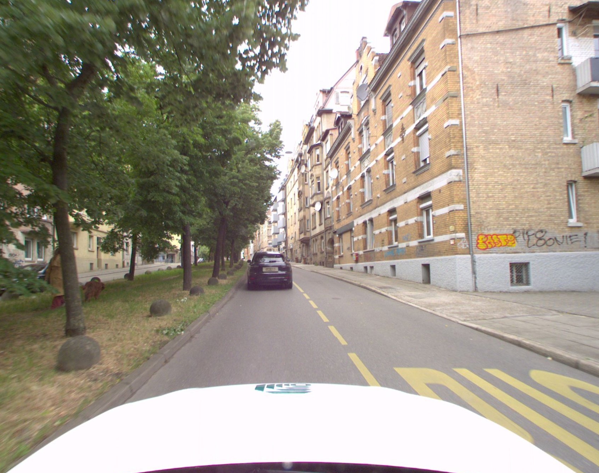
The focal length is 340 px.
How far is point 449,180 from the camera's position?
1370 centimetres

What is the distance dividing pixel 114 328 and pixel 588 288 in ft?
53.6

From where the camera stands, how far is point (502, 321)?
770 cm

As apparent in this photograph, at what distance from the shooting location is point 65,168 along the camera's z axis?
619cm

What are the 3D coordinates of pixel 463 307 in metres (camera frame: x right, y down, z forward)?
(4.42, 1.93, 9.55)

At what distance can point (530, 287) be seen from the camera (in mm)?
13443

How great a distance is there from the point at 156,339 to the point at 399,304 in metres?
7.53

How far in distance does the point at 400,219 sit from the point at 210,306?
12169 mm

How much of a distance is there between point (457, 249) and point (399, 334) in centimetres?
791

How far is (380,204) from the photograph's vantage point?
21.1 m

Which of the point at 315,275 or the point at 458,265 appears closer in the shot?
the point at 458,265

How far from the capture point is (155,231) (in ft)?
35.3

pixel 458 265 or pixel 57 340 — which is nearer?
pixel 57 340

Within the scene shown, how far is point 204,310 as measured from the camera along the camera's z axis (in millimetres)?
8478

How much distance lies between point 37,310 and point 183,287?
5739 mm

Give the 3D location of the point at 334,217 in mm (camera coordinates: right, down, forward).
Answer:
(3273, -1772, 32972)

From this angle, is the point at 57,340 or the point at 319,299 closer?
the point at 57,340

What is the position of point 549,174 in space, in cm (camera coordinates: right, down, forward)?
(963, -233, 1406)

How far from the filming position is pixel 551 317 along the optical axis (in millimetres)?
7815

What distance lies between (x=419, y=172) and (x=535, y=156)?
13.9ft

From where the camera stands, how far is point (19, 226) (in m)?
4.80

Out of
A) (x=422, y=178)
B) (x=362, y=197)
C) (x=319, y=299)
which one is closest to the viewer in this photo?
(x=319, y=299)

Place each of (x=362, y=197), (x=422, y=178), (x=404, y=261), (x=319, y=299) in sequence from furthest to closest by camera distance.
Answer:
1. (x=362, y=197)
2. (x=404, y=261)
3. (x=422, y=178)
4. (x=319, y=299)
